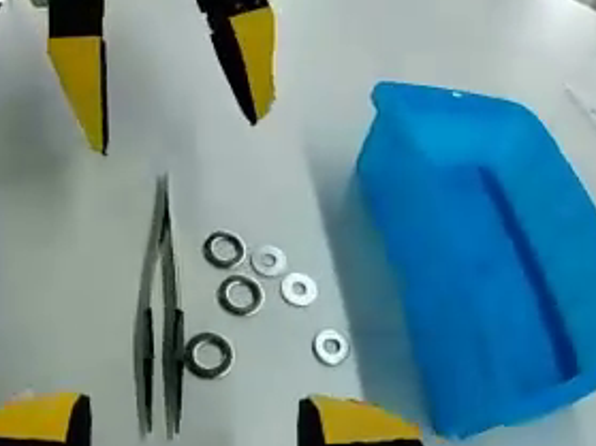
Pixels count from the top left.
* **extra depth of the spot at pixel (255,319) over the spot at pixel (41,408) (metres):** 0.10
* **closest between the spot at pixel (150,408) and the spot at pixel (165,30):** spot at pixel (150,408)
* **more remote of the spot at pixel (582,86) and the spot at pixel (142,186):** spot at pixel (582,86)
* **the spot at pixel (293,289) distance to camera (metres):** 0.20
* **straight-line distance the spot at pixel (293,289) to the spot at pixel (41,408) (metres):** 0.12
